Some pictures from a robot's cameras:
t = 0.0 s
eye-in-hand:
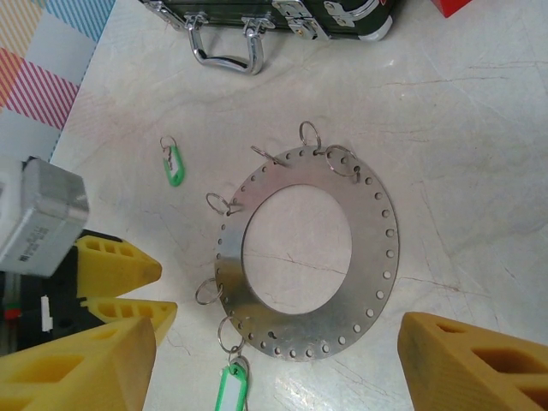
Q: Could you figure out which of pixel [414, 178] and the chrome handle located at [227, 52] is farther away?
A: the chrome handle located at [227, 52]
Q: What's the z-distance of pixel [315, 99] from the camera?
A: about 24.3 centimetres
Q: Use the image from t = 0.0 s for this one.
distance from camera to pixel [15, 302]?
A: about 16.8 centimetres
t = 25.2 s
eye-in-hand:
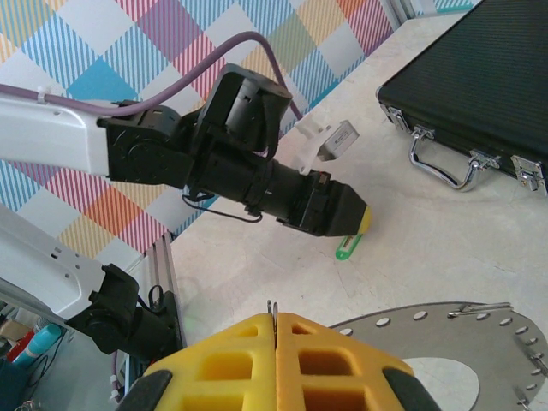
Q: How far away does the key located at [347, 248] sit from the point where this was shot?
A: about 40.5 centimetres
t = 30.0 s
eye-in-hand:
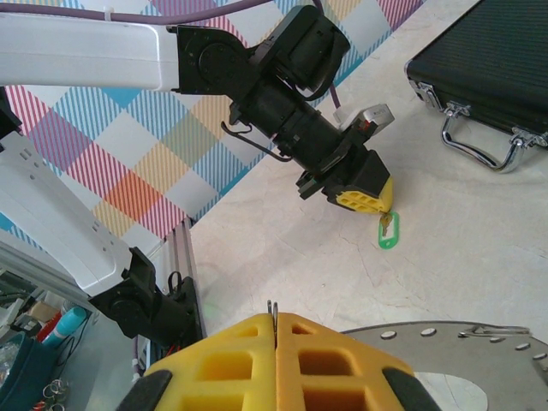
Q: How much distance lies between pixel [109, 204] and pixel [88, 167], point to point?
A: about 9.0 centimetres
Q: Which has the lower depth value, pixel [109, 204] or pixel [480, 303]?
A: pixel [480, 303]
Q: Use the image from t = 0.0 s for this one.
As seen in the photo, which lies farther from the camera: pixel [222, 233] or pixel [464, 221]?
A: pixel [222, 233]
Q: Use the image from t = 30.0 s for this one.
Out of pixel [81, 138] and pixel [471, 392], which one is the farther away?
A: pixel [81, 138]
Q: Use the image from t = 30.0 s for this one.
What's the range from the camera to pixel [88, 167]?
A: about 66.3 centimetres
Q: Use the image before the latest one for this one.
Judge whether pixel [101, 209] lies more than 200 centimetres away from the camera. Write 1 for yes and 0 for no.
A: 0
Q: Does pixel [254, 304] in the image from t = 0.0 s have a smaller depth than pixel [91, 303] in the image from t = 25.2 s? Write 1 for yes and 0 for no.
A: 1
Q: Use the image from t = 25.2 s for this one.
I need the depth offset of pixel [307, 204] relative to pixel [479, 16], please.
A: about -9.6 centimetres
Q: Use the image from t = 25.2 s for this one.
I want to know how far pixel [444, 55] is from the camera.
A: about 42.5 centimetres
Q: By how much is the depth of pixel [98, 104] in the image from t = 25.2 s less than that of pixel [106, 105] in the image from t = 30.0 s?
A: 33.4 centimetres
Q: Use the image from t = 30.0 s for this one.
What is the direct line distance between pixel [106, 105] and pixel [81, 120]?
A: about 5.4 centimetres
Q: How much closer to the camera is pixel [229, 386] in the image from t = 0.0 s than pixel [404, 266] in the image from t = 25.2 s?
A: 12.1 centimetres
